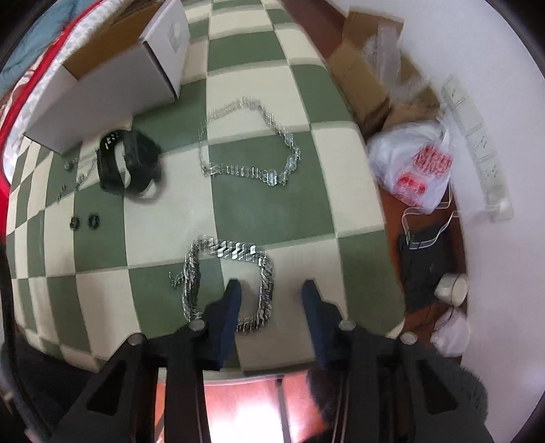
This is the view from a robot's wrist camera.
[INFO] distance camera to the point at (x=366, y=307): 130 mm
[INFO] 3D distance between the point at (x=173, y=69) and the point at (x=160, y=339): 198 mm
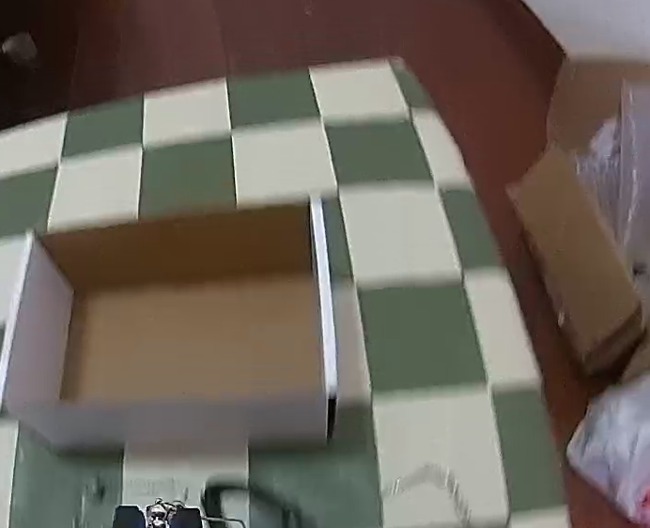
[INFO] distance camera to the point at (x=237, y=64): 1281 mm
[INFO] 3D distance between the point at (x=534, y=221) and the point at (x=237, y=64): 760 mm
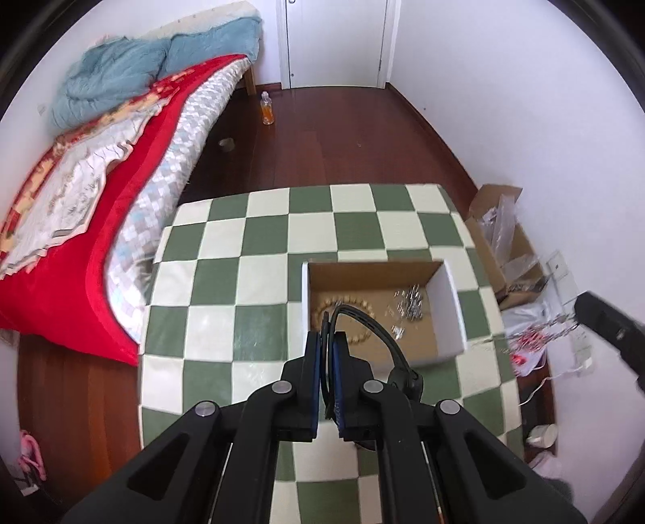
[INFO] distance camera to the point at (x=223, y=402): 271 mm
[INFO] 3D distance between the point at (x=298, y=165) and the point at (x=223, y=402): 1159 mm
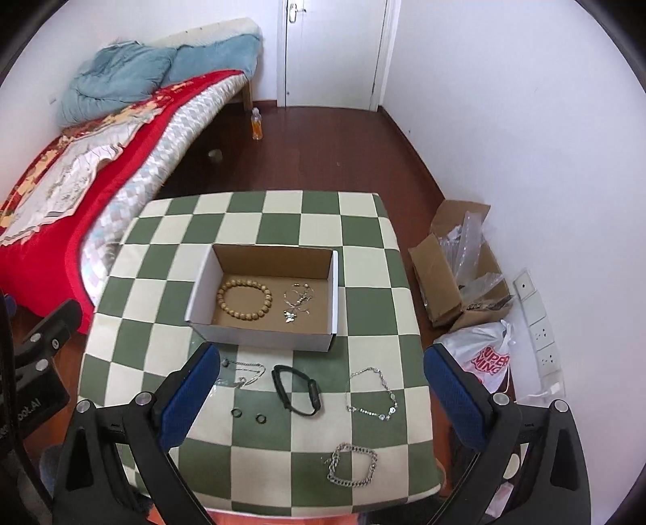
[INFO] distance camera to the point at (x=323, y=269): 377 mm
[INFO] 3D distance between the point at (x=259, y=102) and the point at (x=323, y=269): 2297 mm
